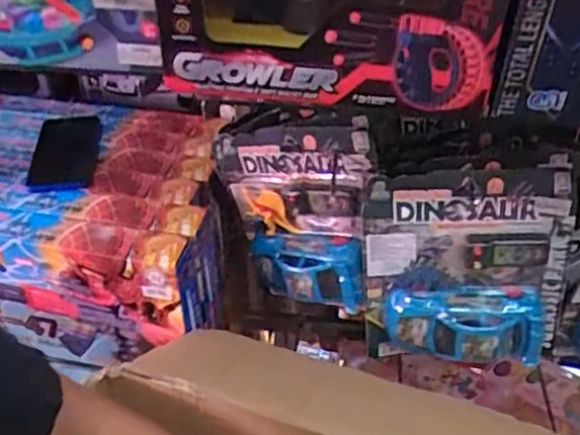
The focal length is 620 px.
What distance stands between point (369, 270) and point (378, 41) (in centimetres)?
26.6

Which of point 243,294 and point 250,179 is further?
point 243,294

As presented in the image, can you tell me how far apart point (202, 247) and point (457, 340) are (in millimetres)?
292

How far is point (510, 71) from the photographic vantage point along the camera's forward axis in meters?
0.447

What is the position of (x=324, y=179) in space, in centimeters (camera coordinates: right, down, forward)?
(3.6, -4.0, 65.0)

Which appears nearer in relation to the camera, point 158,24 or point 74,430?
point 74,430

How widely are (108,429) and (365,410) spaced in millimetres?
267

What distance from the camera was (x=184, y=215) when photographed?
2.307 ft

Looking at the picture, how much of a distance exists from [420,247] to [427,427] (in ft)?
0.568

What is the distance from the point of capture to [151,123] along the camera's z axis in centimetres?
83.8

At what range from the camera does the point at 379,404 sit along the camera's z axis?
2.030ft

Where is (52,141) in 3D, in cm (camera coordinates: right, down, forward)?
(-36.0, -11.6, 94.3)

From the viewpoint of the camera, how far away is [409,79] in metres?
0.466

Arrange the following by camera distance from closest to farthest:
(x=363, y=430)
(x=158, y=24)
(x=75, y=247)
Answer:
(x=158, y=24)
(x=363, y=430)
(x=75, y=247)

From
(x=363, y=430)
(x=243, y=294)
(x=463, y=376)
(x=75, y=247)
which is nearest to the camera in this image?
(x=363, y=430)

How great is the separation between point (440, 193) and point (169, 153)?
368mm

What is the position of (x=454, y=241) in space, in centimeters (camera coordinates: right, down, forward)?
(16.3, 2.3, 61.5)

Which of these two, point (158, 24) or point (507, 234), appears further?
point (507, 234)

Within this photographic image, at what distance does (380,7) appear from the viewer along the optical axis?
453mm

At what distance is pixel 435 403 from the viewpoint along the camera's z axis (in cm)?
62.9

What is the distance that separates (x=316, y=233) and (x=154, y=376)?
230 mm

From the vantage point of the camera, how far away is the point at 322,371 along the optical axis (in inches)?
25.95

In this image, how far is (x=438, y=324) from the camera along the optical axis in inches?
24.47
